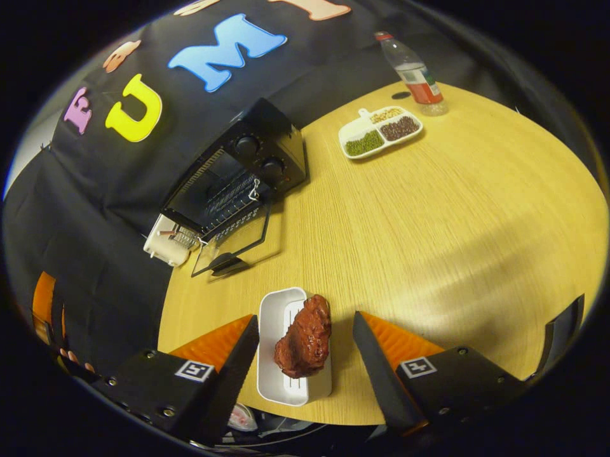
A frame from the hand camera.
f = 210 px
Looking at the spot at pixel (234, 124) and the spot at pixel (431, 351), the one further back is the spot at pixel (234, 124).
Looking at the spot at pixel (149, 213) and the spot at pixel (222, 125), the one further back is the spot at pixel (149, 213).
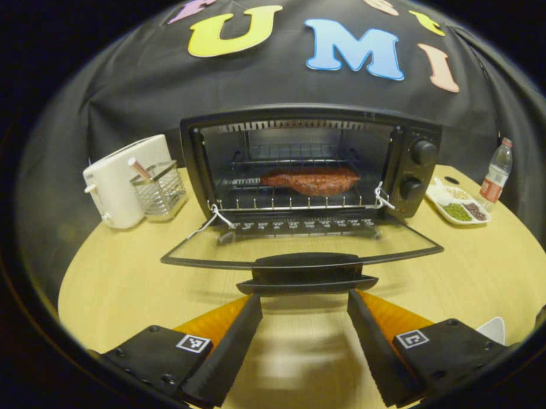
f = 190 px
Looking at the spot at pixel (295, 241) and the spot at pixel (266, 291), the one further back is the spot at pixel (295, 241).
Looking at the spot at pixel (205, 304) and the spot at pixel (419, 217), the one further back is the spot at pixel (419, 217).
